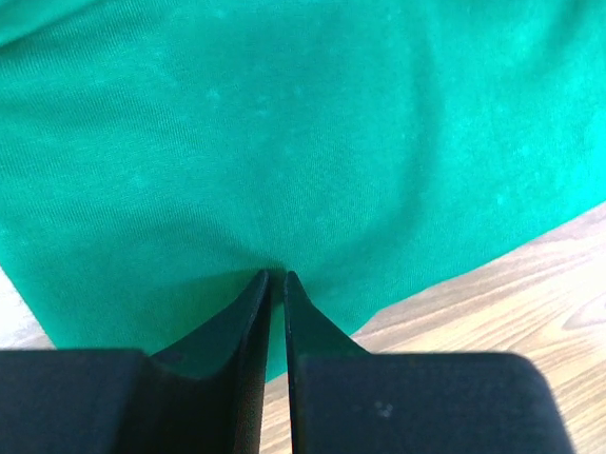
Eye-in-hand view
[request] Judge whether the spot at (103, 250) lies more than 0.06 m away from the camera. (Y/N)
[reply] Y
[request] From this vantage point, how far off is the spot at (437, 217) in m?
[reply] approximately 0.174 m
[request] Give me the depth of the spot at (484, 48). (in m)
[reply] approximately 0.164 m
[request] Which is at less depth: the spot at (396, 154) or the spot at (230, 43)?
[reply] the spot at (230, 43)
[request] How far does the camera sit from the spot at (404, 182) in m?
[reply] approximately 0.163 m
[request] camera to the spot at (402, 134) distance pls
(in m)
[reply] approximately 0.158 m
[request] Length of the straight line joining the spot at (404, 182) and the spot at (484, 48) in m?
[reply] approximately 0.062 m
